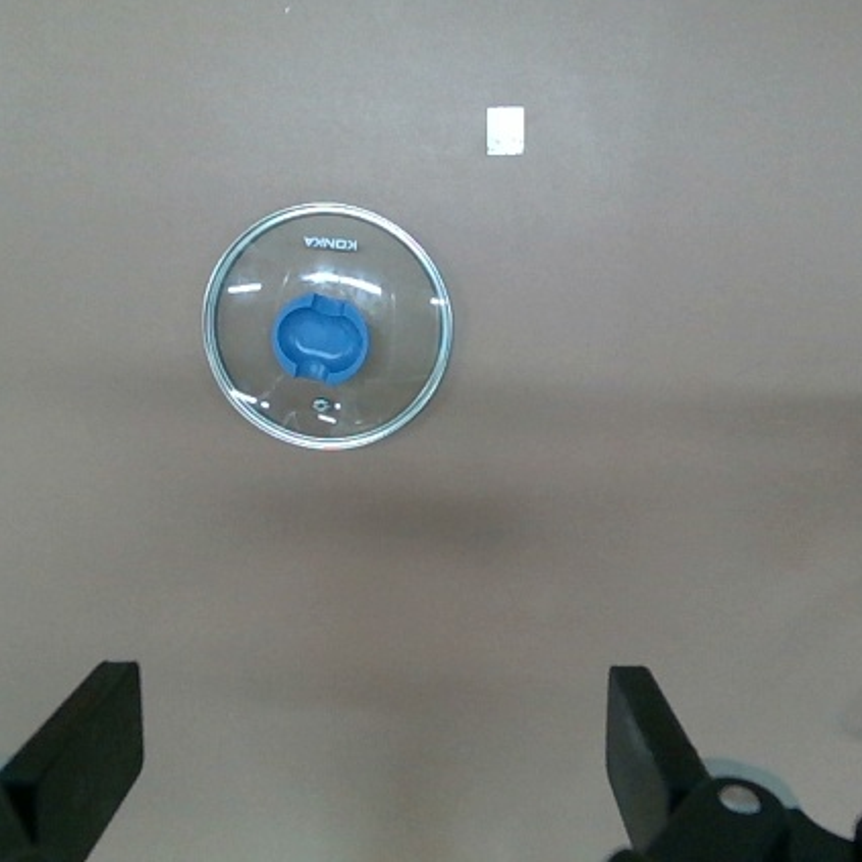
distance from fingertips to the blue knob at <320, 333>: 37.1 cm
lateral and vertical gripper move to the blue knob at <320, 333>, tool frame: left by 6.1 cm / up by 6.3 cm
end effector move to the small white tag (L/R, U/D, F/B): right by 6.1 cm / up by 20.1 cm / forward by 37.8 cm
